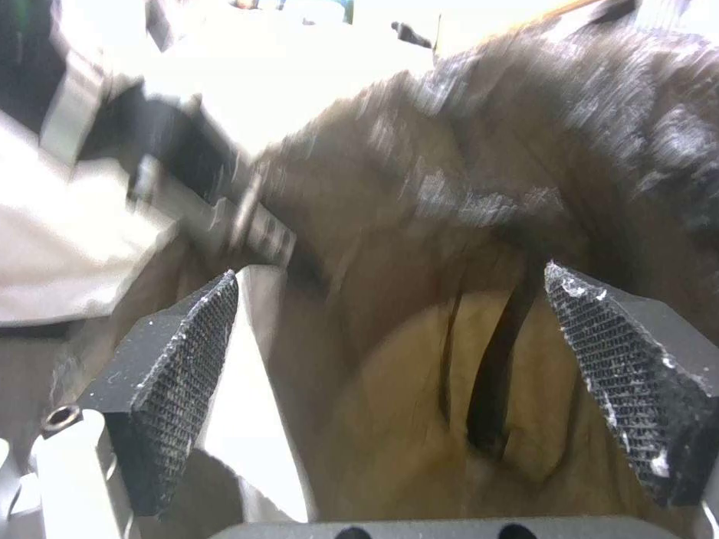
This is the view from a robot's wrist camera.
From where the picture was taken, pixel <288, 96> is about 16.9 in away.
Pixel <53, 320> appears at a camera distance of 17.1 in.
The camera depth at pixel <111, 201> is 15.6 in.
The range from the camera to pixel <20, 342> is 17.3 in.
